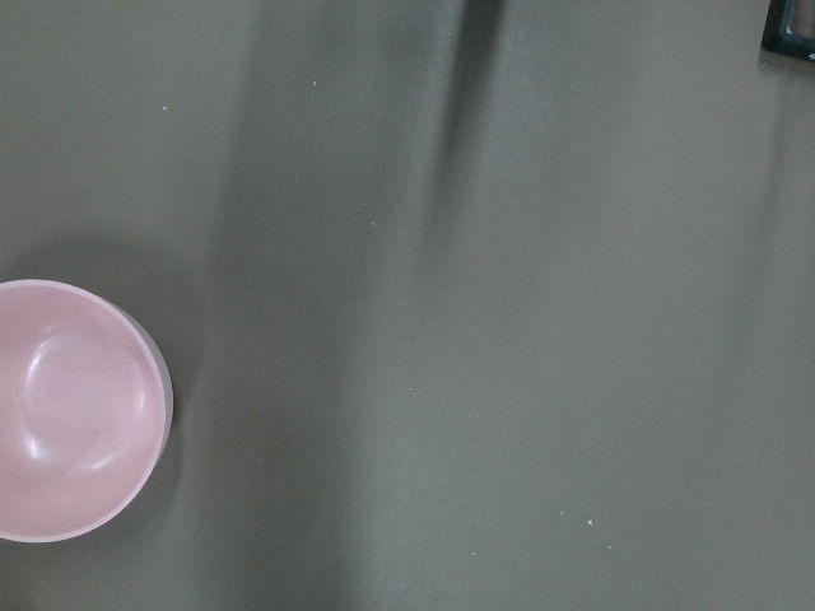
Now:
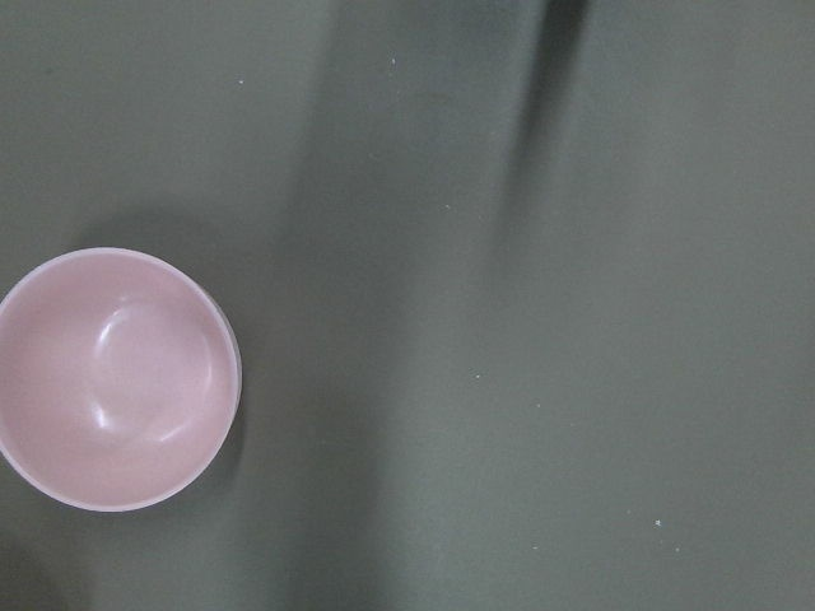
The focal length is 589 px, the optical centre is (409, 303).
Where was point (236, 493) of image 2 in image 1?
[176, 516]
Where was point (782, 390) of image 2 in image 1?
[702, 388]
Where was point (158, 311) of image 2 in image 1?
[89, 338]
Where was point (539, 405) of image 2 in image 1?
[471, 413]
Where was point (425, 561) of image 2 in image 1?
[367, 573]
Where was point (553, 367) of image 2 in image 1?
[483, 376]
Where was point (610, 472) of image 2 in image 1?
[542, 475]
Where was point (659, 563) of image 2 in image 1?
[593, 561]
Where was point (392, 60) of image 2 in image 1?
[313, 83]
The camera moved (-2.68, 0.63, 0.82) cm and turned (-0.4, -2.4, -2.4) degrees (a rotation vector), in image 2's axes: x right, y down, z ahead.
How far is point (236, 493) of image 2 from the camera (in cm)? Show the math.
In image 1: (176, 516)
Lens distortion: small
With the camera's turn undone = (176, 516) rotated by (0.4, 2.4, 2.4) degrees = (196, 499)
Disparity in x = 196 - 236 = -40 px
Pixels from centre = 196 - 409 = -213 px
Depth = (focal length · move right - pixels from centre · move ahead) / disparity = (589 · (-2.68) - (-213) · 0.82) / (-40) = (-1578.52 - (-174.66)) / (-40) = -1403.86 / (-40) = 35.1 cm
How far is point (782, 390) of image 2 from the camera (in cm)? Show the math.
In image 1: (702, 388)
Lens distortion: small
With the camera's turn undone = (702, 388) rotated by (0.4, 2.4, 2.4) degrees = (729, 399)
Disparity in x = 729 - 782 = -53 px
Pixels from centre = 729 - 409 = 320 px
Depth = (focal length · move right - pixels from centre · move ahead) / disparity = (589 · (-2.68) - 320 · 0.82) / (-53) = (-1578.52 - 262.4) / (-53) = -1840.92 / (-53) = 34.7 cm
